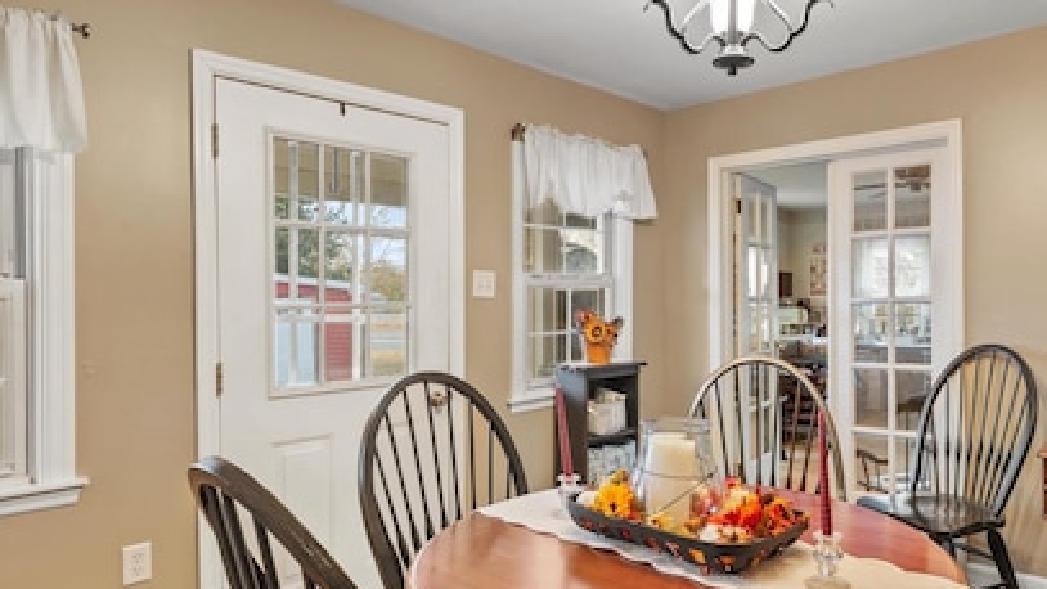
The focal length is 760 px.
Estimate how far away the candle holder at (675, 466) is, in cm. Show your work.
Edges: (675, 418), (675, 528)
True size: about 22.5 cm
Size in the image = 528 - 418 = 110 px
Depth = focal length * true size / size in the image = 760 * 22.5 / 110 = 155.5 cm
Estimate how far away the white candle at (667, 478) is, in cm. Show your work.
Edges: (659, 431), (659, 513)
True size: about 16.9 cm
Size in the image = 513 - 431 = 82 px
Depth = focal length * true size / size in the image = 760 * 16.9 / 82 = 156.6 cm
